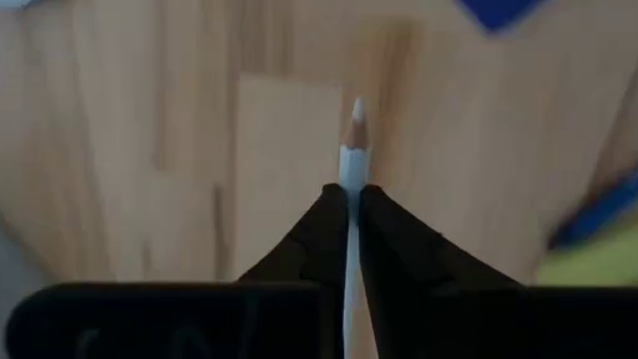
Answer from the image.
Question: Would a hand coming straight in from the right edge of the frame pass the pale white pencil at (350, 177)'s horizontal position before reaching the pale green eraser at (637, 255)'s?
Answer: No

Question: If this photo were printed on thin paper and held up to a light, would the pale white pencil at (350, 177) look to the right or left of the pale green eraser at (637, 255) when seen from the back?
Answer: Right

Question: If this photo were flipped upside down, would the pale white pencil at (350, 177) appear below the pale green eraser at (637, 255)?
Answer: Yes

